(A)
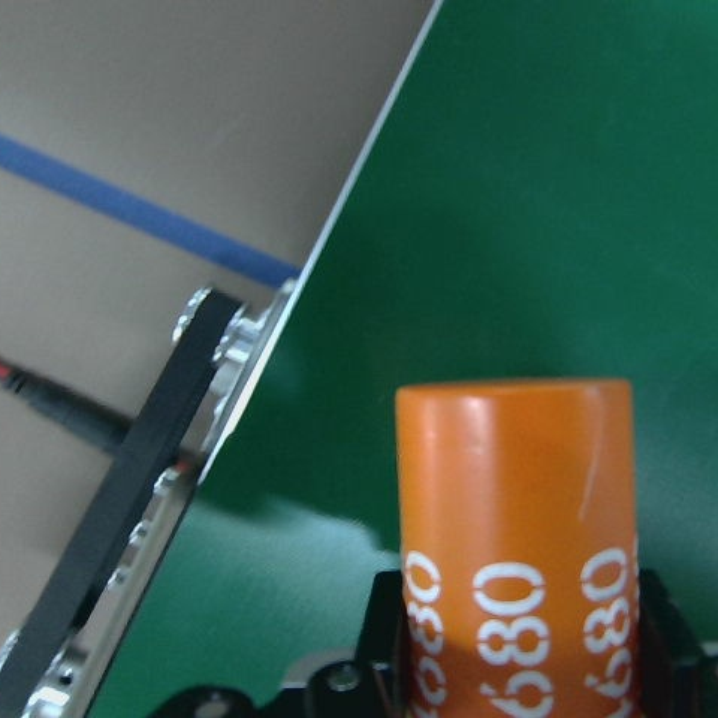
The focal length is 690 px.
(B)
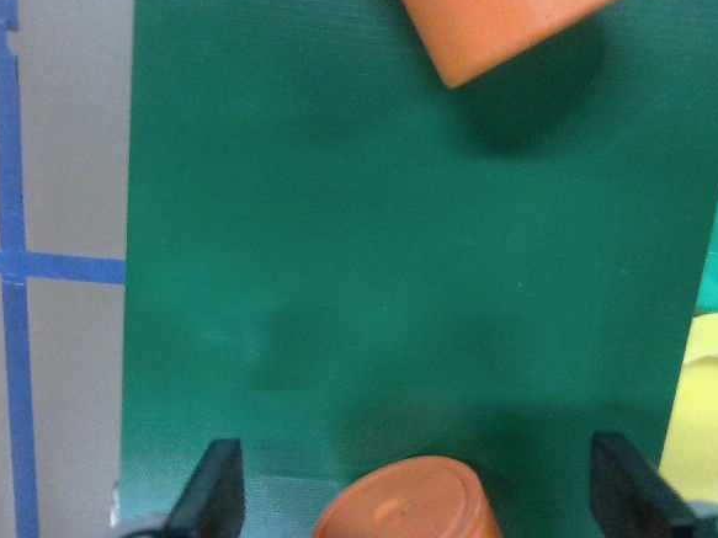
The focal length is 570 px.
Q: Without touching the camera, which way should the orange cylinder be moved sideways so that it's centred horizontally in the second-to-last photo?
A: left
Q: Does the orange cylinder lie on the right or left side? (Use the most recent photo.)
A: right
